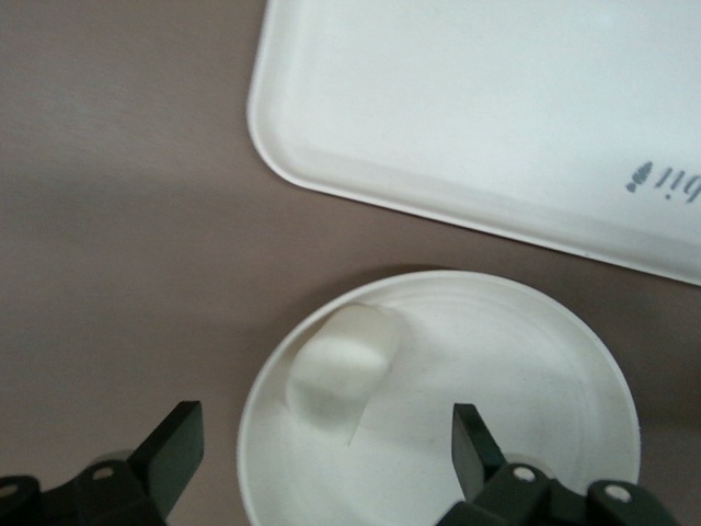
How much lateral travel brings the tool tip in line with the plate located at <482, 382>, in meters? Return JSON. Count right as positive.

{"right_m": 0.079}

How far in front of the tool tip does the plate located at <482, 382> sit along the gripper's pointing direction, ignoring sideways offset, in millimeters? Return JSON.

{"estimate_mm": 61}

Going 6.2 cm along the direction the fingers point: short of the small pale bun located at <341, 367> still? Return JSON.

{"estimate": false}

